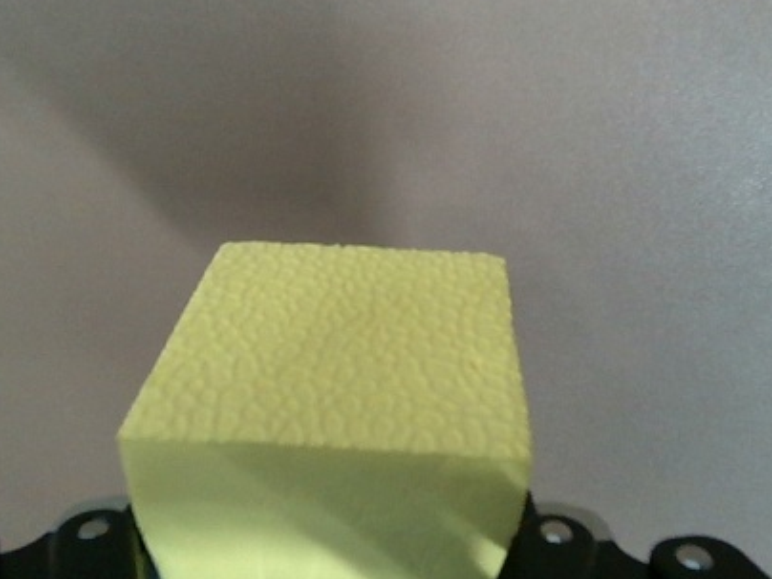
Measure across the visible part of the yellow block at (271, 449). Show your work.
Physical span ≈ 5.8 cm
Endpoints: (121, 449), (530, 449)
Span in the image = 530 - 121 = 409 px
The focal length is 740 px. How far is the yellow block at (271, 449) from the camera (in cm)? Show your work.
Depth = focal length · physical span / span in the image = 740 · 5.8 / 409 = 10.5 cm
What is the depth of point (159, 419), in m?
0.107
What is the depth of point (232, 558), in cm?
11.2
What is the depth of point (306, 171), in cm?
22.9
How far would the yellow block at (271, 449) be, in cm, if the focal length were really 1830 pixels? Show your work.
Depth = focal length · physical span / span in the image = 1830 · 5.8 / 409 = 26.0 cm
